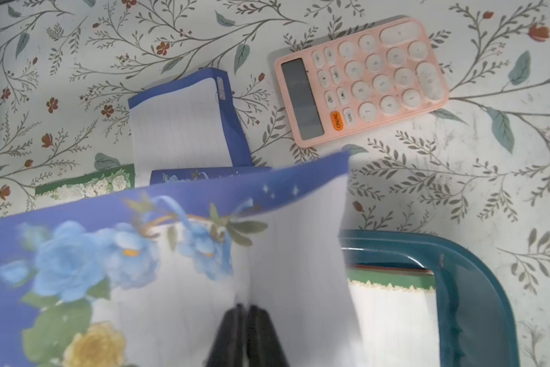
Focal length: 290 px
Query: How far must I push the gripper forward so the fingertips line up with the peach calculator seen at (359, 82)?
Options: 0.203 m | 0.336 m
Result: 0.203 m
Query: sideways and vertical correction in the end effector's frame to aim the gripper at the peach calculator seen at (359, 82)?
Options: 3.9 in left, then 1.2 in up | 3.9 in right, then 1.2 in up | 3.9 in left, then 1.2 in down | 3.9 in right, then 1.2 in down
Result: 3.9 in right, then 1.2 in up
